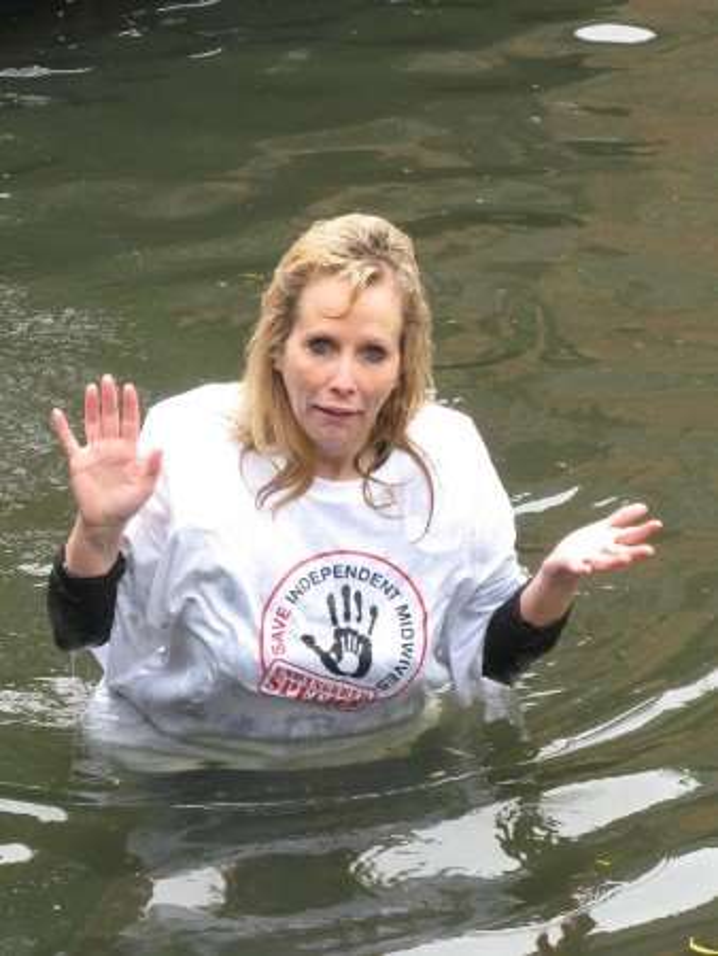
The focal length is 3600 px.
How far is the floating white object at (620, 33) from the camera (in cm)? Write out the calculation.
Endpoints: (573, 35), (656, 34)
True size: about 37.9 cm
Size in the image = sqrt((656 - 573)^2 + (35 - 34)^2) = 83 px
Distance from the camera = focal length * true size / size in the image = 3600 * 37.9 / 83 = 1643.9 cm
